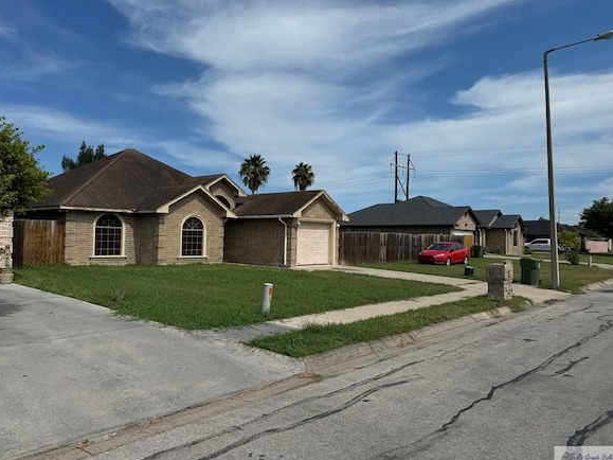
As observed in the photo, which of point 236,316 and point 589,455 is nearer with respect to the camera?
point 589,455

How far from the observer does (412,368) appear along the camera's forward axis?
735 centimetres

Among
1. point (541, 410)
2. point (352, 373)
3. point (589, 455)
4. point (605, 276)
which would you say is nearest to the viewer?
point (589, 455)

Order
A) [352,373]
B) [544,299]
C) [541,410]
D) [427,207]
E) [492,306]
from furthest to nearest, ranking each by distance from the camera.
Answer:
[427,207] > [544,299] > [492,306] > [352,373] > [541,410]

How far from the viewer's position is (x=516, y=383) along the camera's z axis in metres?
6.51

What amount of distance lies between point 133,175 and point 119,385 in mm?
21664

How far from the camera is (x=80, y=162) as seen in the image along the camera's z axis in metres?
48.0

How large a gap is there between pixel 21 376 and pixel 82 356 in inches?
39.4

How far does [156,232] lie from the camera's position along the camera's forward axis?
22.4 metres

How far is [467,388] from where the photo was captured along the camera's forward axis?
627 centimetres

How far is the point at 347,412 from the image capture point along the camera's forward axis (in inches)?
211

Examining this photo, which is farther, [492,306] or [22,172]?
[492,306]

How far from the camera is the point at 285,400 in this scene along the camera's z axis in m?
5.84

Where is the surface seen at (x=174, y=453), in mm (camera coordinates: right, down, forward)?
(-1109, 1866, 4318)

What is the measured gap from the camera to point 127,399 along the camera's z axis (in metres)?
5.60

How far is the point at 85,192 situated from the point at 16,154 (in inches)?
604

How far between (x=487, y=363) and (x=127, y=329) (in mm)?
5791

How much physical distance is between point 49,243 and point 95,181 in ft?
14.1

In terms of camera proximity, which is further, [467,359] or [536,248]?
[536,248]

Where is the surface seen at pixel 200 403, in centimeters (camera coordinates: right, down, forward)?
(-116, 189, 564)

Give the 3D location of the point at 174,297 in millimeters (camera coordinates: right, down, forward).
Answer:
(-3103, 1577, 12081)

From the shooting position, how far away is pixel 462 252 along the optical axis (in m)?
33.1

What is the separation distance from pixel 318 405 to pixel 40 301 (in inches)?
330
